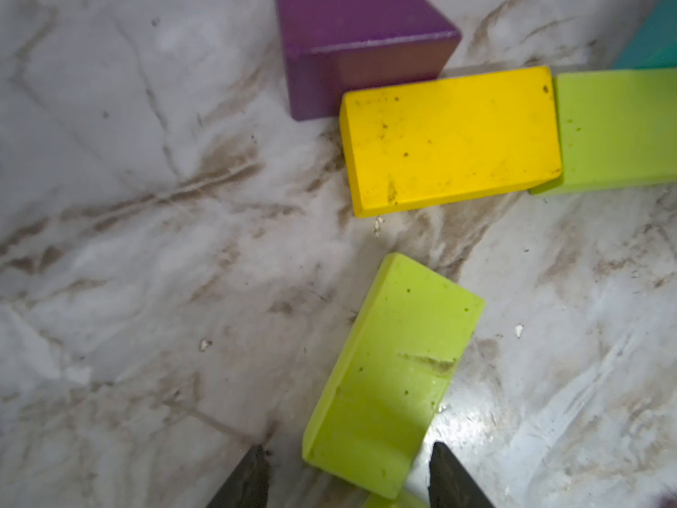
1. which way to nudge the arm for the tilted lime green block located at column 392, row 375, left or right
right
